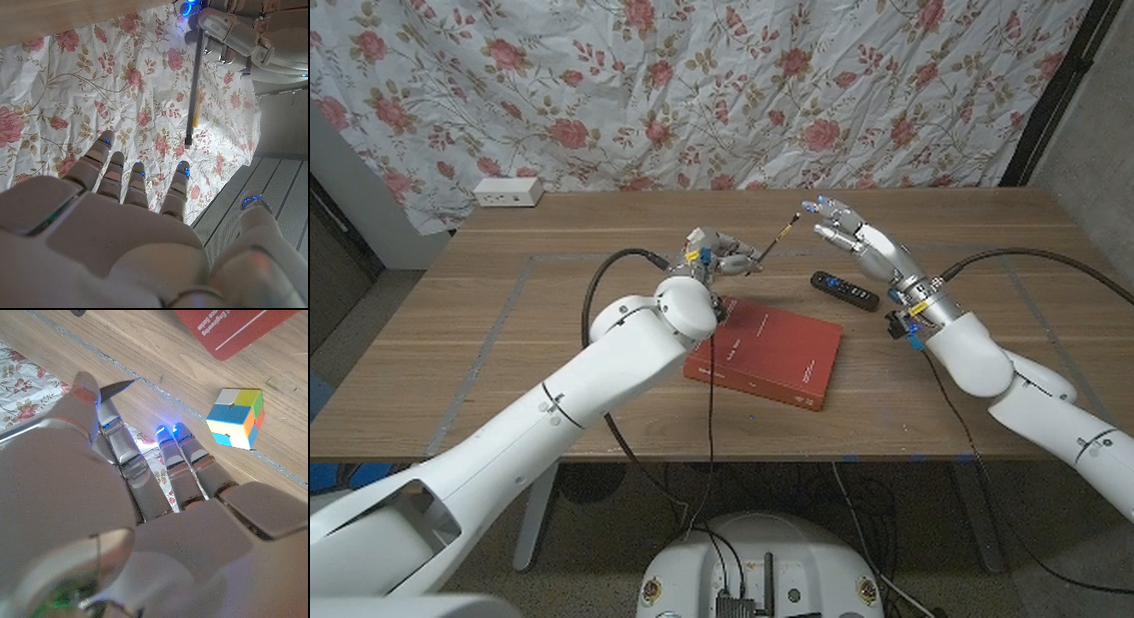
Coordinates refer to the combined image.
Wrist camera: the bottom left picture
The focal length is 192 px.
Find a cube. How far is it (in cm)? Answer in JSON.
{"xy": [236, 418], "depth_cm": 22.3}
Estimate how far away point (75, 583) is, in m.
0.04
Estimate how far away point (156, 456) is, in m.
0.59
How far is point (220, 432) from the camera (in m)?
0.25
